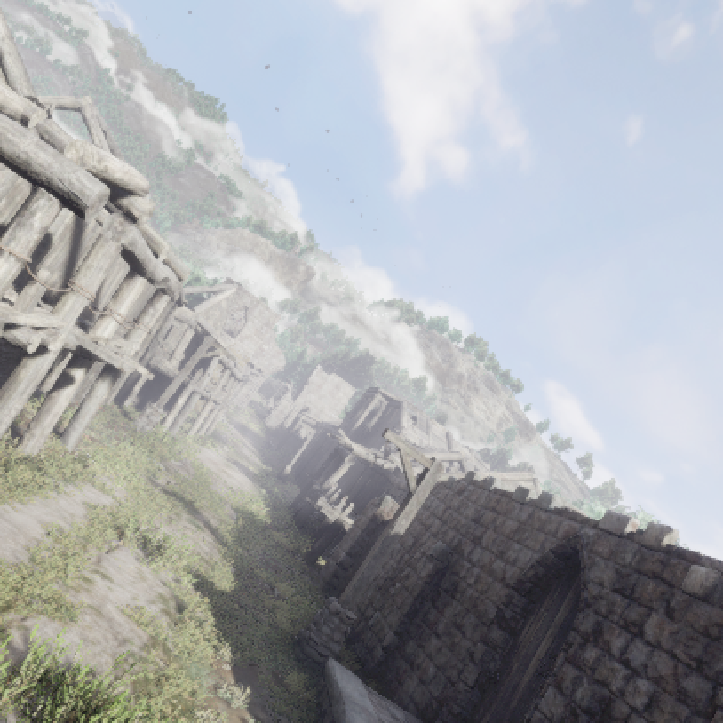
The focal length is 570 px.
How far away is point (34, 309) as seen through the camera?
9047 mm

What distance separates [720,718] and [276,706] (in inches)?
231

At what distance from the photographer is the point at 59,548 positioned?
844 cm

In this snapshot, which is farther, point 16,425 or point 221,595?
point 16,425

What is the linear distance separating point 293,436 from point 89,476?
60169 millimetres

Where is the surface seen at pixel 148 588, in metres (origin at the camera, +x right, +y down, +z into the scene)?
(-3.43, 3.66, 9.10)

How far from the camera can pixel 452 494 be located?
15.5 meters

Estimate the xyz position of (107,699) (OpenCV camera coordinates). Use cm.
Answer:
(-248, 330, 554)

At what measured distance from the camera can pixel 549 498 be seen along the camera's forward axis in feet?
37.3

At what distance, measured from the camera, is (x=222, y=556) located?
13.6m

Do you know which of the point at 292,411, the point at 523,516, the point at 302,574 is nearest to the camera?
the point at 523,516

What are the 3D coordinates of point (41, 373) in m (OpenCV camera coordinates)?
(-5.41, 0.22, 9.56)

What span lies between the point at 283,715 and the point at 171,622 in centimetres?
222

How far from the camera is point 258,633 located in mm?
10781

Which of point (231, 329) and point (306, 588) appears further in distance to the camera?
point (231, 329)

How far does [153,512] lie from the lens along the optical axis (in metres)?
12.9

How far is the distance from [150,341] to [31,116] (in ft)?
48.5

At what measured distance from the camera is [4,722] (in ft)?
16.2

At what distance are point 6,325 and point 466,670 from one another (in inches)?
384

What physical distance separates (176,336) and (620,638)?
87.7 ft

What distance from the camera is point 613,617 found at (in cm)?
848

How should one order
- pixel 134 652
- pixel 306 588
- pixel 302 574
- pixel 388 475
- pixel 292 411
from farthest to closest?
pixel 292 411 > pixel 388 475 > pixel 302 574 > pixel 306 588 > pixel 134 652

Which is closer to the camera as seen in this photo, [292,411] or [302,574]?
[302,574]
